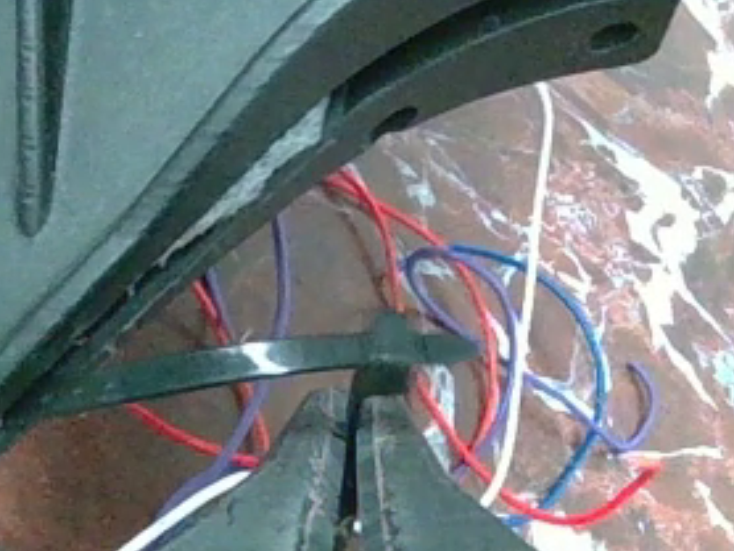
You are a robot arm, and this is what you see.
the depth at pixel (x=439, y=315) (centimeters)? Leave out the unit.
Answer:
25.1
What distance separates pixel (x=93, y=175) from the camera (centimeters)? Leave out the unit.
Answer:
11.2
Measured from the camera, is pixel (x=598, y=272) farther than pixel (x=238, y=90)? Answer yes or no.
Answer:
Yes.
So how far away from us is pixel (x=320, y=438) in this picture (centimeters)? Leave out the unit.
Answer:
11.9
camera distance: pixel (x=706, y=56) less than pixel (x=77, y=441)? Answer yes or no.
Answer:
No.
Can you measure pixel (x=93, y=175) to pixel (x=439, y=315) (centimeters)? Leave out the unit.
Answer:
14.9
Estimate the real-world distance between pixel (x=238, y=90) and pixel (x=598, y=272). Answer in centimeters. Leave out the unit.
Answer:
20.2
